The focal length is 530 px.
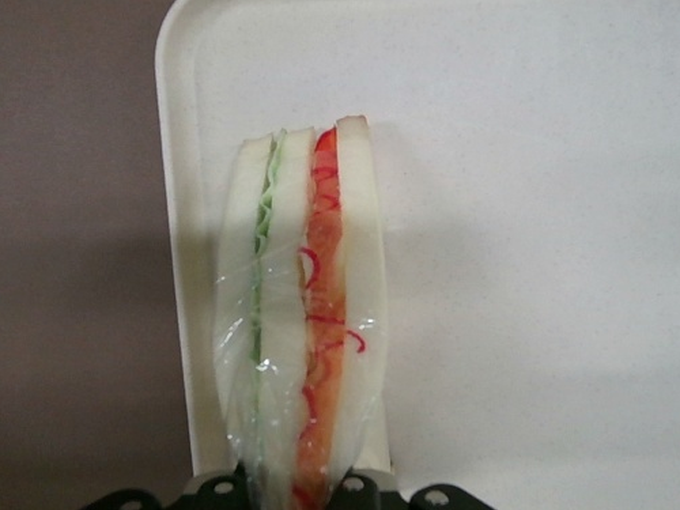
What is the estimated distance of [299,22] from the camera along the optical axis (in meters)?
0.20

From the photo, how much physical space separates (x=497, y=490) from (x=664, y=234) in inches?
4.89

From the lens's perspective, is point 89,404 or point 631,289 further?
point 89,404

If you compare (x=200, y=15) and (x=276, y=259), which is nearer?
(x=276, y=259)

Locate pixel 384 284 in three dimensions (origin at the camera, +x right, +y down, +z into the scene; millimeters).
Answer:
(13, 9, 158)

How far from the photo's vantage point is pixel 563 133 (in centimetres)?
19.5

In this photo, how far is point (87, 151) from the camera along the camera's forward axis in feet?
0.71

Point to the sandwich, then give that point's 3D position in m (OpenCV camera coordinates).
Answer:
(301,320), at (-0.011, 0.018, 0.150)

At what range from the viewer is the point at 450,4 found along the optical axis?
19.2 centimetres

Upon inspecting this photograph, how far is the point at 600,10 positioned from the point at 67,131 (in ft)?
0.69

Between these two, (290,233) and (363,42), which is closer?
(290,233)

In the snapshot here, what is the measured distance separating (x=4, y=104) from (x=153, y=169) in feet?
0.21

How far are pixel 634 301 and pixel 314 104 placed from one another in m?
0.15

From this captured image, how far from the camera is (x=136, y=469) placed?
0.775 ft

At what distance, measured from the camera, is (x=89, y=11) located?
0.21 m

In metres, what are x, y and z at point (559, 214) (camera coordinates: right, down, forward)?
(0.085, -0.016, 0.199)

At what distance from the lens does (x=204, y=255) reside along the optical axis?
0.21 m

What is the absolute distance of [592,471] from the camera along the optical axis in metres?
0.21
